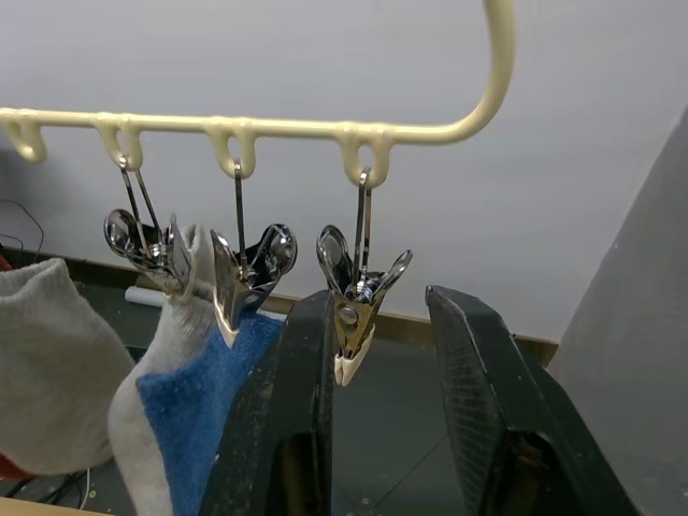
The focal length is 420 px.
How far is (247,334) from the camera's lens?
16.1 centimetres

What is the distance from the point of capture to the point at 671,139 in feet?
2.246

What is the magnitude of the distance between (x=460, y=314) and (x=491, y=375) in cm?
1.7

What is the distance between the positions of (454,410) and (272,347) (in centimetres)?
3.9

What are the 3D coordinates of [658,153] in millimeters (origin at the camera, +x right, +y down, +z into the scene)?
(565, -187, 750)

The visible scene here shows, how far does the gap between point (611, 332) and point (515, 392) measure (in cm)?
91.2

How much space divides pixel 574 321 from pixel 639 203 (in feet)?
1.043

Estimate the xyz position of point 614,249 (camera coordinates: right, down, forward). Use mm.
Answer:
(528, -13, 817)

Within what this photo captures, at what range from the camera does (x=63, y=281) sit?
24.4cm

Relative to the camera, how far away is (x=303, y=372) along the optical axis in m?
0.070

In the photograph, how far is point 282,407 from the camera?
0.065 meters

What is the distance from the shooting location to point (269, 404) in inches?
2.59

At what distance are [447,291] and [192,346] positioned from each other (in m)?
0.122

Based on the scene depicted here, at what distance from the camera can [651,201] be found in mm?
720

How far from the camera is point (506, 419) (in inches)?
2.42

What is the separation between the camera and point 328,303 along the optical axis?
3.66 inches

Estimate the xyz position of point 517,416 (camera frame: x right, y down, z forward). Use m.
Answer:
(0.026, 0.024, 0.062)
